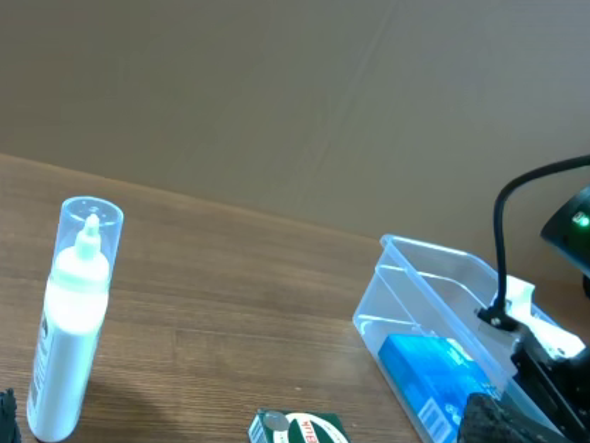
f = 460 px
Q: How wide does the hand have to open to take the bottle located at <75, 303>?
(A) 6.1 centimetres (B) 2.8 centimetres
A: B
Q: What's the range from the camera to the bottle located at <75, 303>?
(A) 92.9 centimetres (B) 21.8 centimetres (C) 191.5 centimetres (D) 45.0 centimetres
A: B
